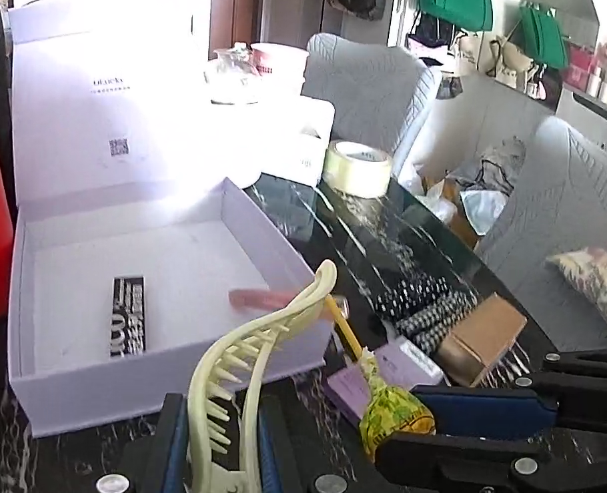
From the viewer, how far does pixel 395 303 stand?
1.184ft

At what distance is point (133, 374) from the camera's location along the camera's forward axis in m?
0.218

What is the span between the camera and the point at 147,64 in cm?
42.0

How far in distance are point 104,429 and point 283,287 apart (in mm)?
186

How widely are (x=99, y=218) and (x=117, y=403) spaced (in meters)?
0.219

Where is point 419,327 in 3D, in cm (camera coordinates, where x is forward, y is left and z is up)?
(34.6, -10.4, -6.8)

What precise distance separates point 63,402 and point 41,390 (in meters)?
0.019

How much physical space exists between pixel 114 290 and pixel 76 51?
0.303 m

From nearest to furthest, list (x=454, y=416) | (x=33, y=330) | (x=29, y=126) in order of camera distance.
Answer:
(x=454, y=416)
(x=33, y=330)
(x=29, y=126)

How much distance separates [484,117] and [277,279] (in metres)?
2.382

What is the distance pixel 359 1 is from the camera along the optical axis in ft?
6.538

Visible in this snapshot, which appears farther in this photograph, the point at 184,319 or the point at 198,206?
the point at 198,206

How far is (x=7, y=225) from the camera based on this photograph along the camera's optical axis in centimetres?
27.1

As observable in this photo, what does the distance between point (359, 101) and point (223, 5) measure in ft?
11.095

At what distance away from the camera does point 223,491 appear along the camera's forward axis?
9.6 cm

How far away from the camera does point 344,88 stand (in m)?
0.878

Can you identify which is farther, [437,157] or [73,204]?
[437,157]

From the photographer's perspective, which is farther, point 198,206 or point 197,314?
point 198,206

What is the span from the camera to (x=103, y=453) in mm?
208

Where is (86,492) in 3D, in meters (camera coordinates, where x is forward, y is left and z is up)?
(0.063, 0.042, -0.049)

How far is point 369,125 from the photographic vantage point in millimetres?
790

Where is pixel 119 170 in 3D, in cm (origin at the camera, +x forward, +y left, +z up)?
(37.6, 18.0, 8.1)

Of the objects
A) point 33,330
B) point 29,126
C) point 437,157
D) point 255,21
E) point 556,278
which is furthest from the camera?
point 255,21
